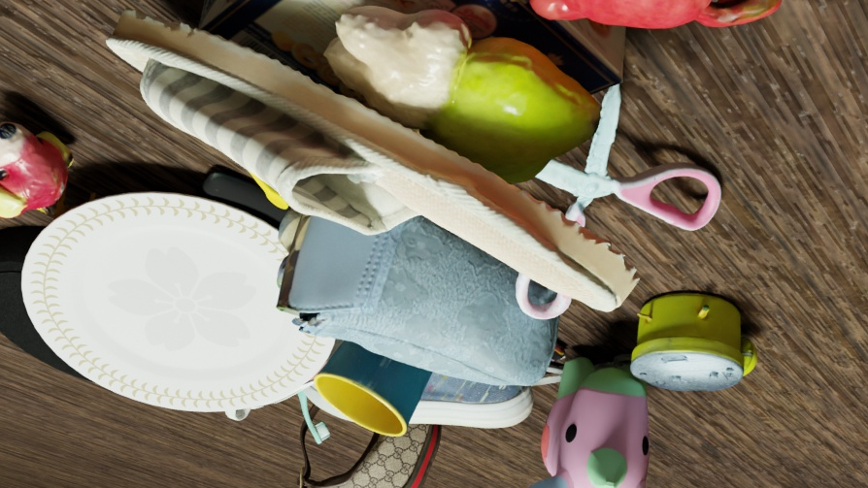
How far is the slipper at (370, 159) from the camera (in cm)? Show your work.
Edges: (108, 38), (625, 299)
Real span parallel to the image plane ~ 26.7 cm
Span in the image = sqrt((625 - 108)**2 + (299 - 38)**2) = 579 px
Focal length ~ 890 px
Depth = focal length * real span / span in the image = 890 * 26.7 / 579 = 41.0 cm
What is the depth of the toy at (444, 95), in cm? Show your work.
Edges: (340, 17), (578, 145)
Real span parallel to the image plane ~ 11.7 cm
Span in the image = sqrt((578 - 340)**2 + (145 - 17)**2) = 270 px
Depth = focal length * real span / span in the image = 890 * 11.7 / 270 = 38.6 cm
